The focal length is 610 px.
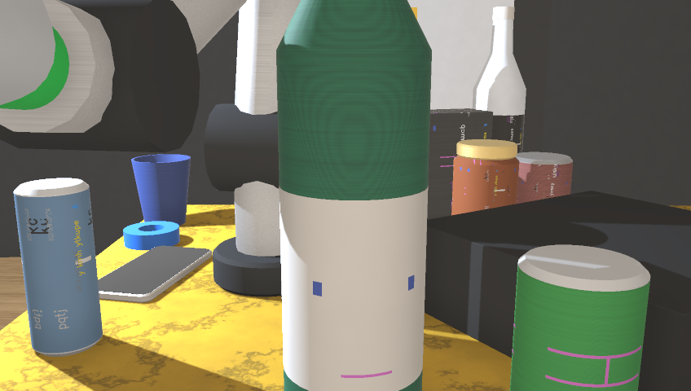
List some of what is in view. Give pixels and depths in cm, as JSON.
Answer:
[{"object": "phone", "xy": [151, 273], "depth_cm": 64.6}, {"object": "cup", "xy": [163, 186], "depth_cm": 83.2}, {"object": "can", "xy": [59, 265], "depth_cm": 46.3}]

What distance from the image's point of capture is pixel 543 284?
34.6 cm

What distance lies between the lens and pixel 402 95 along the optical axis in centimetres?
31.9

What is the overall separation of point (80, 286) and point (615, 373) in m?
0.382

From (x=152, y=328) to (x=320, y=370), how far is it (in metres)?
0.239

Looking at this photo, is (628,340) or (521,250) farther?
(521,250)

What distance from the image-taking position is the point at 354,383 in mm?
346

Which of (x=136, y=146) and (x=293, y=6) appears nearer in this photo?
(x=136, y=146)

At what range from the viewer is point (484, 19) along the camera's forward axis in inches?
110.17

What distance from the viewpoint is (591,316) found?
0.335 m

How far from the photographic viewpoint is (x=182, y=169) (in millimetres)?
844

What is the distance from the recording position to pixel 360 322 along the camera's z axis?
33.8 cm

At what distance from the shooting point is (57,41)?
29.2 centimetres

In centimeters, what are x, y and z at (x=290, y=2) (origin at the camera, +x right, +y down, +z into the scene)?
(-5.4, -19.0, 60.3)

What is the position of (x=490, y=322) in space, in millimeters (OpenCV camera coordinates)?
(116, 102, 494)

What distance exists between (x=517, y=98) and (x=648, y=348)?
552 millimetres

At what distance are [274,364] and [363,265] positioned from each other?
0.584 feet

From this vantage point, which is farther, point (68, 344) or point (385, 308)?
point (68, 344)
